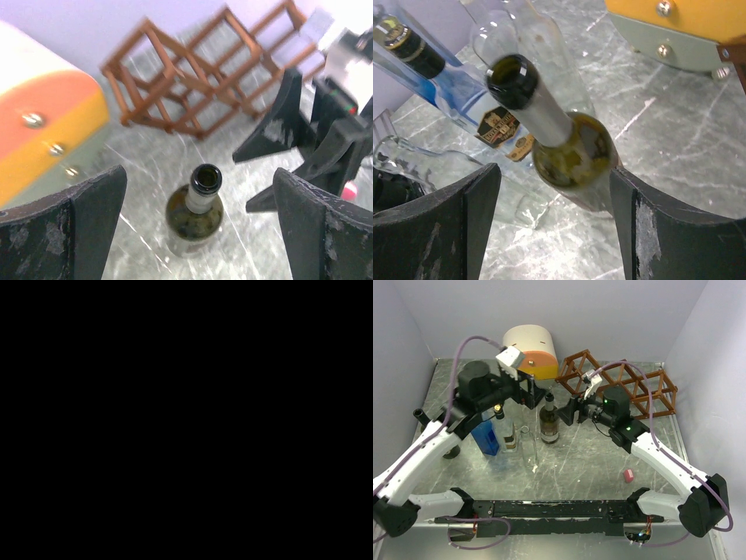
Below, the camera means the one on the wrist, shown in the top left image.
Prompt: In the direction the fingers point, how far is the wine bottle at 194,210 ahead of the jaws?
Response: 36 mm

